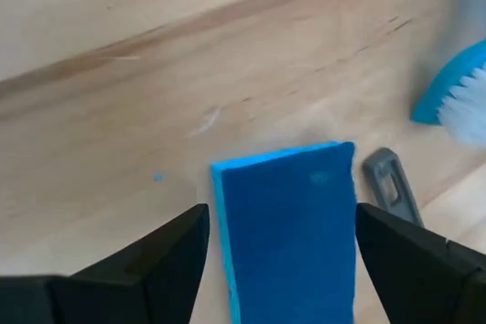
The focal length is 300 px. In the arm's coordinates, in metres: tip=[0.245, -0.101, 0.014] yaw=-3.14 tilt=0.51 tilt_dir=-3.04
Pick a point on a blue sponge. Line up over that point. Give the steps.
Blue sponge: at (285, 191)
Spot straight below the gripper: (272, 210)
Offset right in the image ≈ 0.006 m
Offset up in the image ≈ 0.006 m
Image right, in the arm's axes = (cos(yaw), sin(yaw)) = (cos(-3.14), sin(-3.14)) = (-1.000, -0.002)
Image up, in the arm's axes = (-sin(yaw), cos(yaw)) = (0.002, -1.000)
Move = offset right · image right + offset up · image up = 0.006 · (-1.000, -0.002) + 0.006 · (0.002, -1.000) = (-0.006, -0.006) m
Target = tip + move = (0.245, -0.101) + (-0.006, -0.006) = (0.239, -0.107) m
Distance to move = √((-0.006)² + (-0.006)²) = 0.008 m
Lined up to begin with (within 0.02 m)? 0.008 < 0.02, so yes
